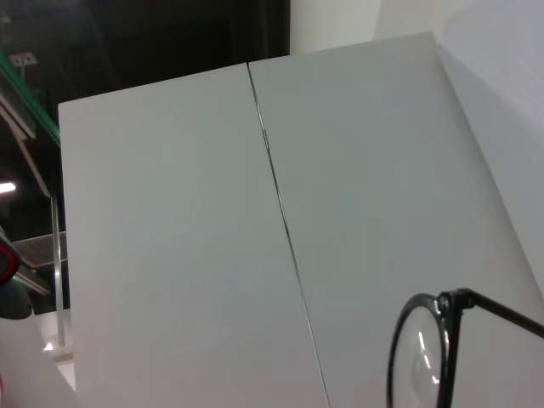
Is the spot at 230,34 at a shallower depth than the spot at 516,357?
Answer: No.
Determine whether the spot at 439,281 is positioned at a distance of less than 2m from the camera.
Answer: Yes.
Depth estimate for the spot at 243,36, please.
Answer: 2.928m.
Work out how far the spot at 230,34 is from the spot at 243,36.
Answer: 0.073m.
